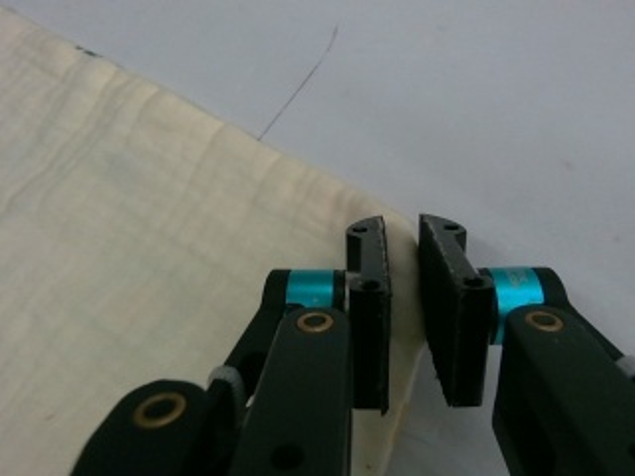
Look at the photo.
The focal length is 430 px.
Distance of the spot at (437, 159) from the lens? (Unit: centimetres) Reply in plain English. The range from the camera to the spot at (437, 159) is 12.4 cm.
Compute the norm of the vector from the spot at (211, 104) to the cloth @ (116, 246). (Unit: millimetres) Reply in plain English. As the crow flies, the spot at (211, 104) to the cloth @ (116, 246) is 57 mm.
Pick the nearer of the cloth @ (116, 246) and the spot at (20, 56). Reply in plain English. Between the cloth @ (116, 246) and the spot at (20, 56), the one that comes first in depth is the cloth @ (116, 246).
